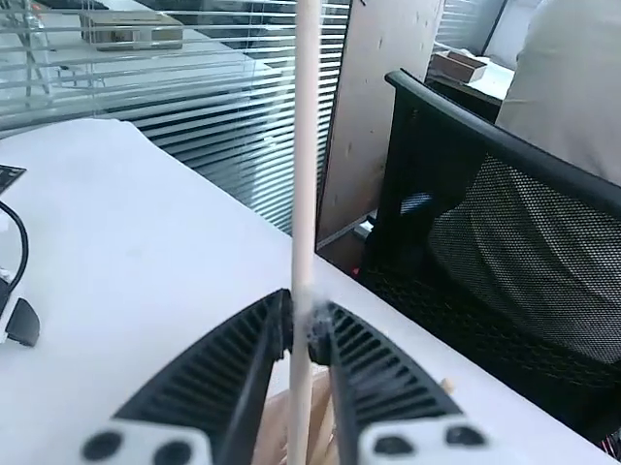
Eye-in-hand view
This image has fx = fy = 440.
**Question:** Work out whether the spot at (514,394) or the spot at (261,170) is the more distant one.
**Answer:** The spot at (261,170), by depth.

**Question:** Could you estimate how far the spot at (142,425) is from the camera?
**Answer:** Somewhere near 7.7 centimeters.

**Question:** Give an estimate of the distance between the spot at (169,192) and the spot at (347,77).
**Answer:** Close to 59.5 centimeters.

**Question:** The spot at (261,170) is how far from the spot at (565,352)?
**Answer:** ~73.6 centimeters

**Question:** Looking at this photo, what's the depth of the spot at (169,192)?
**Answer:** That's 55.5 centimeters.

